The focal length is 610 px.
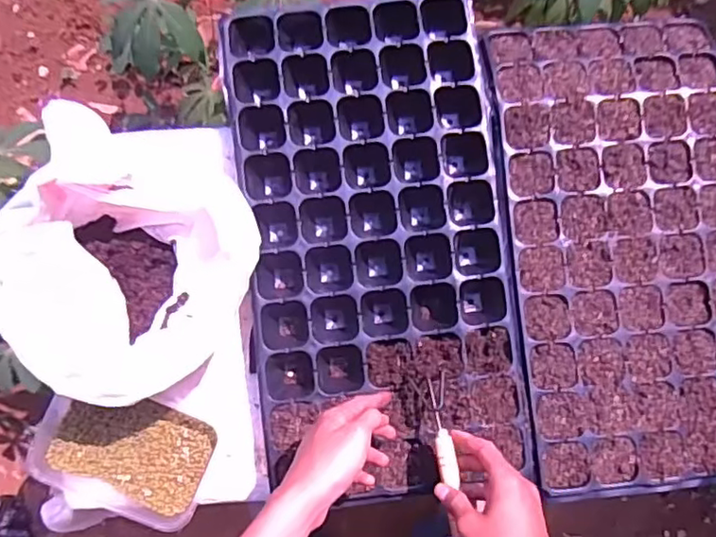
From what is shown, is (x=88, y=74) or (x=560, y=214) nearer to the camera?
(x=560, y=214)

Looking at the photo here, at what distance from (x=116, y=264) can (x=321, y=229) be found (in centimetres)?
22.0

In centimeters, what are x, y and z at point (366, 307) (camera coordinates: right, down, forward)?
(1.0, 4.4, 67.2)

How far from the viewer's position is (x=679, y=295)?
2.127ft

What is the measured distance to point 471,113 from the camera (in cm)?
67.3

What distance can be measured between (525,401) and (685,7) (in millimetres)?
1264

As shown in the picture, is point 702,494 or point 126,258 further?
point 702,494

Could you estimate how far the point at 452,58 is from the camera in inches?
27.52

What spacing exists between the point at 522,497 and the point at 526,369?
0.17 meters

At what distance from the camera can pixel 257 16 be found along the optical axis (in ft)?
2.22

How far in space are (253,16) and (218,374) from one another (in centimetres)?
38.9

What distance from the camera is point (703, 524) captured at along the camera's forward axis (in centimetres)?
137.9

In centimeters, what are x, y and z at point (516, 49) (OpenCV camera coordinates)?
(17.9, -24.5, 69.2)

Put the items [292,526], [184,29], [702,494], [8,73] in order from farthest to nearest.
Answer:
[8,73] → [702,494] → [184,29] → [292,526]

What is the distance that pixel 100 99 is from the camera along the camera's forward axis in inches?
58.88

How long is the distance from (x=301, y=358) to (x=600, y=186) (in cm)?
37.3

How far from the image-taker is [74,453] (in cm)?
63.6

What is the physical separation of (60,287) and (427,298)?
36.9 centimetres

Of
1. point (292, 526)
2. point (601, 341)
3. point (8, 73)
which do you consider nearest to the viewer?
point (292, 526)

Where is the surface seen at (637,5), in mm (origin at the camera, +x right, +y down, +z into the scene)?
(503, -471, 1100)

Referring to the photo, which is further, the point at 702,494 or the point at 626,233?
the point at 702,494

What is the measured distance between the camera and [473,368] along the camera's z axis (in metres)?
0.63

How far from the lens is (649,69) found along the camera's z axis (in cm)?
68.3
